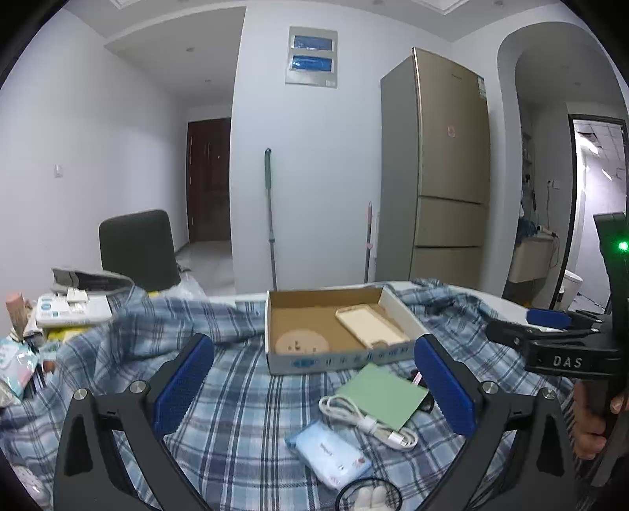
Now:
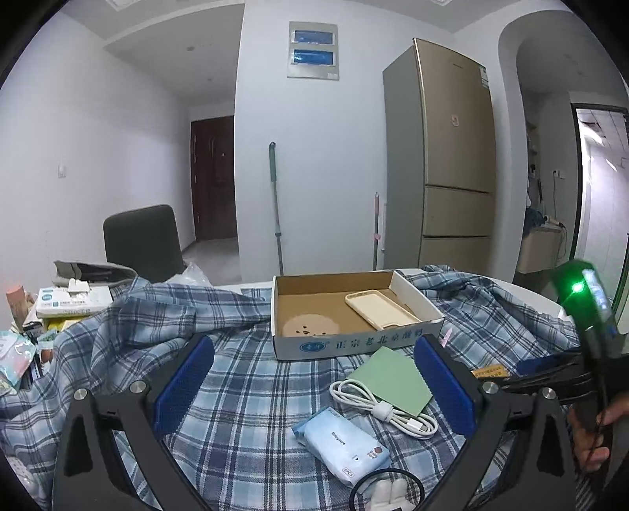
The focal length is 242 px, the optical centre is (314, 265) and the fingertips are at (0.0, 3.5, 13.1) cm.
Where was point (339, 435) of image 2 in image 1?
[326, 446]
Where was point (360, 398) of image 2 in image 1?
[346, 412]
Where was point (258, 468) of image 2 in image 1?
[255, 475]
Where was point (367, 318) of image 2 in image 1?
[356, 335]
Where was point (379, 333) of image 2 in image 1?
[366, 351]
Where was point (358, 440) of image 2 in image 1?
[344, 451]
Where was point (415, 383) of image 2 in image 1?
[398, 398]
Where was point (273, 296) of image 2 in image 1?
[267, 311]
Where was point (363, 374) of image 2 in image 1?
[350, 389]
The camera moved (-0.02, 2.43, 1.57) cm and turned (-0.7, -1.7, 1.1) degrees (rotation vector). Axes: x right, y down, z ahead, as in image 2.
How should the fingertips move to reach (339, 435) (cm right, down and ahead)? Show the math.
In image 1: (326, 446)
Lens distortion: too large to triangulate
Depth ≈ 15.9 cm
Right of the camera ≈ 2.0 cm
Down from the camera ≈ 13.7 cm
From the fingertips = (right, down, depth) - fingertips = (2.0, 13.7, 15.9) - (0.0, 3.5, 13.1) = (2.0, 10.2, 2.8) cm
Between the fingers? no
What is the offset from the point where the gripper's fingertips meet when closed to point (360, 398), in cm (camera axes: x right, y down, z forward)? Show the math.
In image 1: (346, 412)
Lens distortion: too large to triangulate
Depth ≈ 20.8 cm
Right of the camera ≈ 4.5 cm
Down from the camera ≈ 13.0 cm
From the fingertips = (right, down, depth) - fingertips = (4.5, 13.0, 20.8) - (0.0, 3.5, 13.1) = (4.5, 9.5, 7.7) cm
Between the fingers? no
